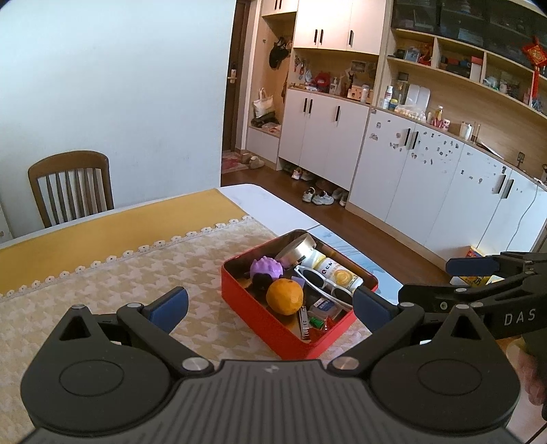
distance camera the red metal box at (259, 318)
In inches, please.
Estimated at 12.5 inches.
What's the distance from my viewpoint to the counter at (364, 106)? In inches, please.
That's 72.3 inches.
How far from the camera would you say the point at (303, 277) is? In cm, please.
The camera is 39.8 centimeters from the point at (303, 277).
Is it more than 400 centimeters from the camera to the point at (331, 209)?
Nope
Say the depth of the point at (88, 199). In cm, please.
Looks like 94.2 centimeters.
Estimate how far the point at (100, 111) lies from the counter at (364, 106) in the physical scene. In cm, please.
About 187.3 centimeters, straight-line.
